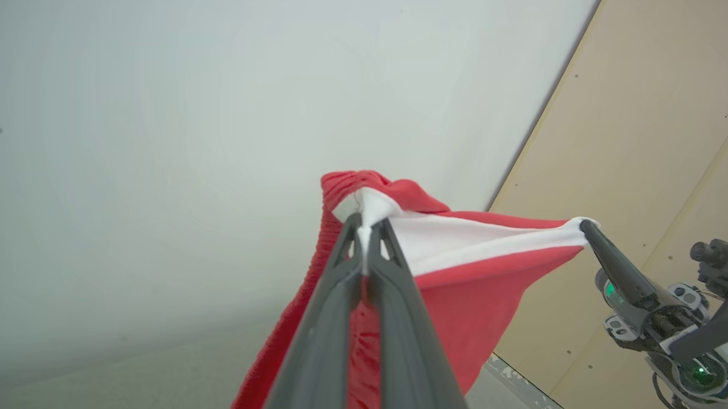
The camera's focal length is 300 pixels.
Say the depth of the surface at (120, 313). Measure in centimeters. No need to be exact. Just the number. 46
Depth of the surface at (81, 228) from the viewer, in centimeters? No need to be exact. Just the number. 37
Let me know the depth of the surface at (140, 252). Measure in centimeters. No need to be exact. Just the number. 44
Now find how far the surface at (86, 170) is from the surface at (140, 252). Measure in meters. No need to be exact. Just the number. 0.15
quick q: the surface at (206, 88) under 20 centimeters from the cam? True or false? False
